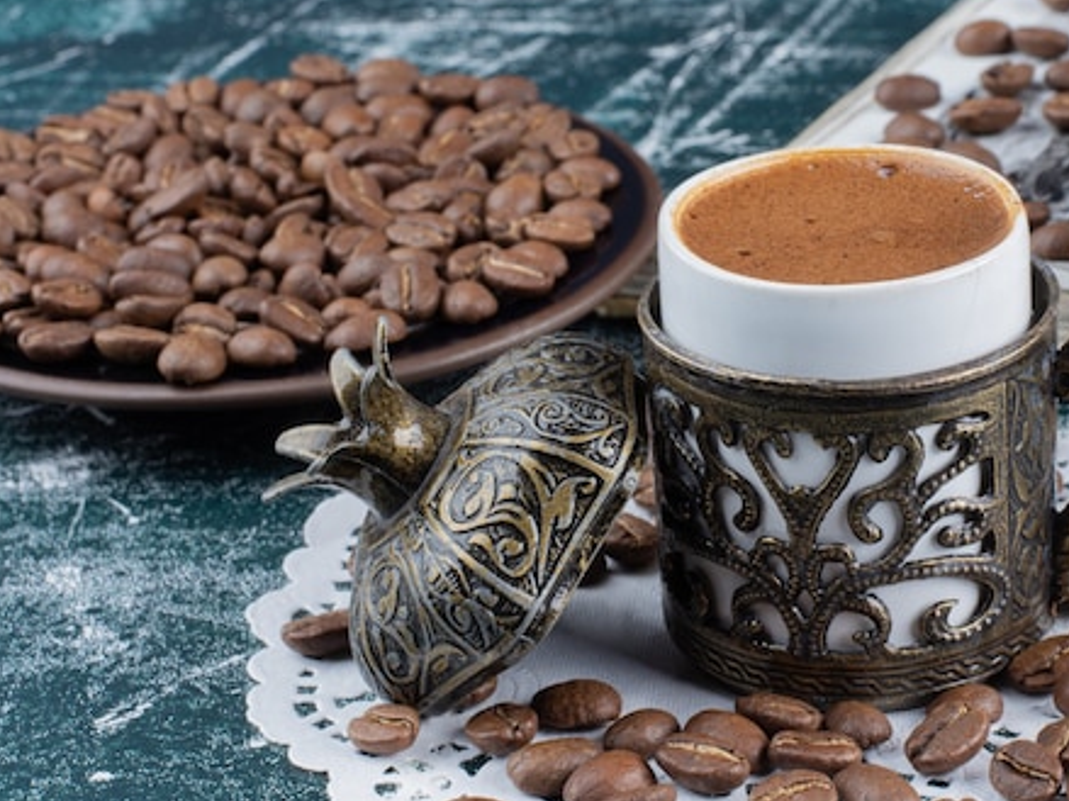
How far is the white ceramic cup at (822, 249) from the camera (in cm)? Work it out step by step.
Edges: (656, 263), (1031, 263)
True size ≈ 5.6 cm
Apparent size = 1031 − 656 = 375 px
Focal length ≈ 4410 px
Depth = focal length × true size ÷ apparent size = 4410 × 5.6 ÷ 375 = 65.9 cm
